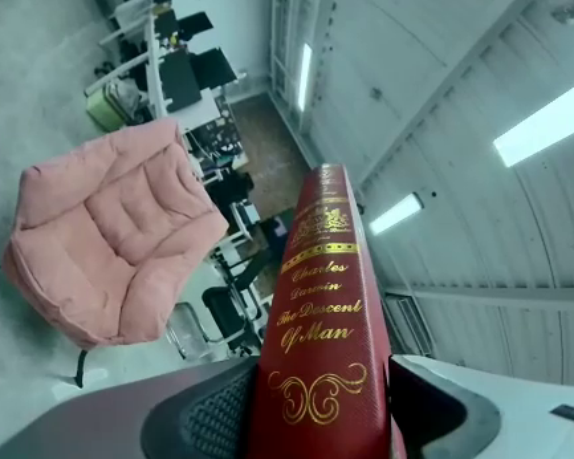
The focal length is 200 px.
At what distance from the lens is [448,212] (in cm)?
176.3

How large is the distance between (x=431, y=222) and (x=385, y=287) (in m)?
2.117

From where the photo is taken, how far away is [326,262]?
0.334 feet

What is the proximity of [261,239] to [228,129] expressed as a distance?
2.491m

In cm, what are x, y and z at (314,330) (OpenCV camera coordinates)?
(1.1, 4.3, 7.7)

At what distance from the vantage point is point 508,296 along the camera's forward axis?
3.696ft

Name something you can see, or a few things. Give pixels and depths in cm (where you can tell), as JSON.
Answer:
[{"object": "seat", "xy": [106, 248]}, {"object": "book", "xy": [321, 349], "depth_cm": 6.9}]

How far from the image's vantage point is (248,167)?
418.9cm

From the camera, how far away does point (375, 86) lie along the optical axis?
2056 millimetres

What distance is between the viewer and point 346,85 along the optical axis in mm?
2553

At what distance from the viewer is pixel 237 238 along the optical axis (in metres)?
3.528

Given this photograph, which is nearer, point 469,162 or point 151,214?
point 151,214

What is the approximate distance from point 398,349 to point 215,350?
372.2 centimetres

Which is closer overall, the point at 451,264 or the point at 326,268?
the point at 326,268

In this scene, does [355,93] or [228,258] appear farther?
[228,258]

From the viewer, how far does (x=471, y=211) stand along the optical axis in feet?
4.822

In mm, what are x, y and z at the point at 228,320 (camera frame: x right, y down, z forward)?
(-465, 677, 1441)

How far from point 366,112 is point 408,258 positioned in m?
2.282
